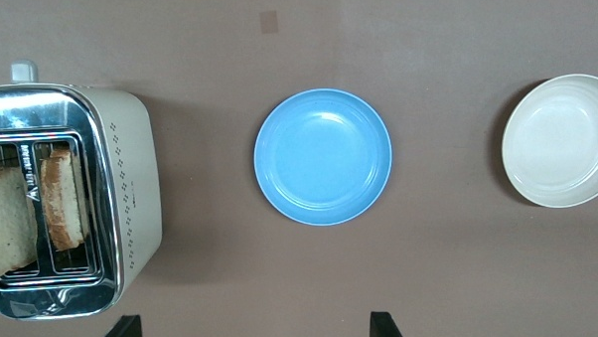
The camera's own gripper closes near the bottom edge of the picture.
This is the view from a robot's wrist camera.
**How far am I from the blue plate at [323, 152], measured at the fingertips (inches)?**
16.4 in.

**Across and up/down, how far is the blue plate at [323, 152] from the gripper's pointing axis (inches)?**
2.7 in to the right, 2.4 in up.

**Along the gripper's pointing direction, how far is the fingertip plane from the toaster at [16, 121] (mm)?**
214 mm.

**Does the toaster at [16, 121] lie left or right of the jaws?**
Left.

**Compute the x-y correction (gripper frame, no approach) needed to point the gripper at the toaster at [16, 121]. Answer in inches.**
9.8 in to the left, 3.8 in up.

